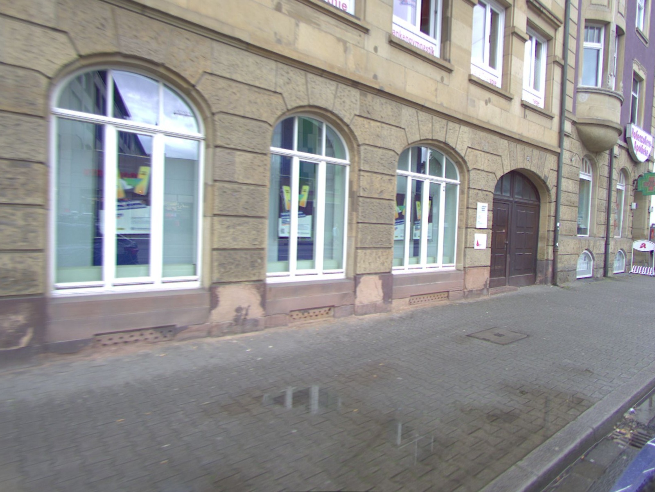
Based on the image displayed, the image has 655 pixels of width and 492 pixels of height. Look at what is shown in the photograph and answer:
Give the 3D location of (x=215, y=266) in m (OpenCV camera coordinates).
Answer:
(-1.32, 0.24, 4.82)

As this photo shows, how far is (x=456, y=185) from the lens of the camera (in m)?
8.30

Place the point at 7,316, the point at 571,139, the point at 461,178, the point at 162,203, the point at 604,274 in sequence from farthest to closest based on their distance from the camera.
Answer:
1. the point at 604,274
2. the point at 571,139
3. the point at 461,178
4. the point at 162,203
5. the point at 7,316

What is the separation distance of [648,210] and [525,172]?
10581 millimetres

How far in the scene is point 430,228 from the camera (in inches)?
324

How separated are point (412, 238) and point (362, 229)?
207 cm

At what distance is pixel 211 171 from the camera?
475 cm

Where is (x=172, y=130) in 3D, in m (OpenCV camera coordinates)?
(-1.74, -1.24, 4.57)

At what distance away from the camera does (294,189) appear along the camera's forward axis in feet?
18.7

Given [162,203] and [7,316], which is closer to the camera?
[7,316]

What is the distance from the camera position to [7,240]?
3.56m

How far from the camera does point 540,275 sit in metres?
10.8

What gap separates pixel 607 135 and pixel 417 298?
337 inches

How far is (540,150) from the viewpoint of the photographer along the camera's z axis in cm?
988

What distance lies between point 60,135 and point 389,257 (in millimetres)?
4673

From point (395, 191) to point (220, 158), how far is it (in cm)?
302

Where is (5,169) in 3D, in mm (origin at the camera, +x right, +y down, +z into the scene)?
(-2768, -630, 3524)

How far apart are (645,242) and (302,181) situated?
48.5ft

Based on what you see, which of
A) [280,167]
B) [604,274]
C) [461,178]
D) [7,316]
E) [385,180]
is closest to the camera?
[7,316]

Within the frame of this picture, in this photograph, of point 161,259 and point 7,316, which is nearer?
point 7,316

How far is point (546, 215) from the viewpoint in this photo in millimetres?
10725

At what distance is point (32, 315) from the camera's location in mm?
3691

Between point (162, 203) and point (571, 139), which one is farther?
point (571, 139)
